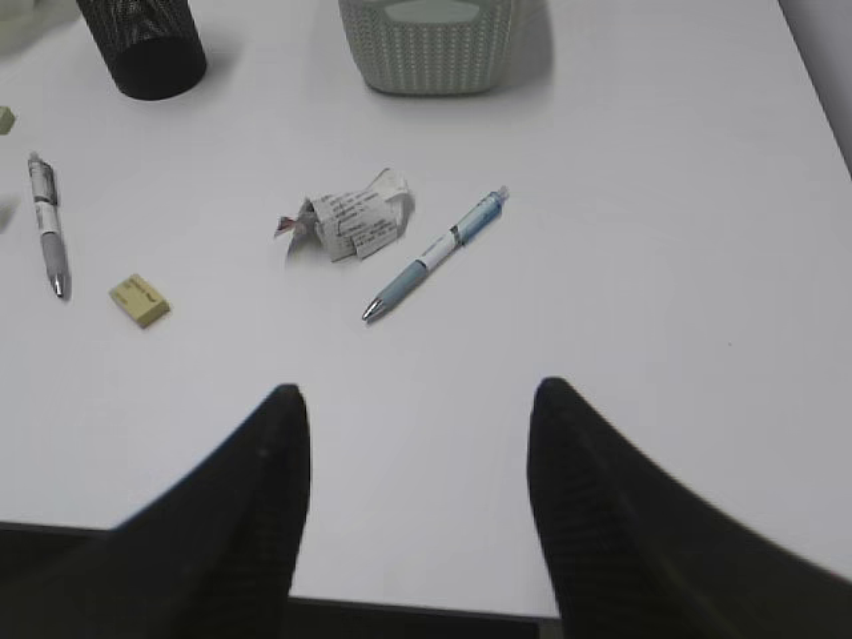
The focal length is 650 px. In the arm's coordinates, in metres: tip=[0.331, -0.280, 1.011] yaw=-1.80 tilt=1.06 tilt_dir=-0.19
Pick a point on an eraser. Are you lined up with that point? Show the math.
Eraser: pixel (137, 298)
Spot straight below the gripper: (442, 638)
Error right in the picture ≈ -0.183 m
Error up in the picture ≈ 0.188 m
Picture right, in the arm's axes = (cos(yaw), sin(yaw)) = (cos(-1.80), sin(-1.80)) = (-0.227, -0.974)
Picture up, in the arm's axes = (-sin(yaw), cos(yaw)) = (0.974, -0.227)
Move = error right × picture right + error up × picture up = -0.183 × (-0.227, -0.974) + 0.188 × (0.974, -0.227) = (0.225, 0.136) m
Target = tip + move = (0.331, -0.280) + (0.225, 0.136) = (0.556, -0.144) m
Distance to move = √(0.225² + 0.136²) = 0.263 m
Lined up (within 0.02 m)? 0.263 ≥ 0.02, so no
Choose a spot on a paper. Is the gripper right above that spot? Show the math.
Paper: pixel (356, 222)
Spot straight below the gripper: (442, 638)
Error right in the picture ≈ -0.048 m
Error up in the picture ≈ 0.234 m
Picture right, in the arm's axes = (cos(yaw), sin(yaw)) = (cos(-1.80), sin(-1.80)) = (-0.227, -0.974)
Picture up, in the arm's axes = (-sin(yaw), cos(yaw)) = (0.974, -0.227)
Move = error right × picture right + error up × picture up = -0.048 × (-0.227, -0.974) + 0.234 × (0.974, -0.227) = (0.239, -0.006) m
Target = tip + move = (0.331, -0.280) + (0.239, -0.006) = (0.570, -0.286) m
Distance to move = √(0.239² + (-0.006)²) = 0.239 m
Lined up (within 0.02 m)? 0.239 ≥ 0.02, so no
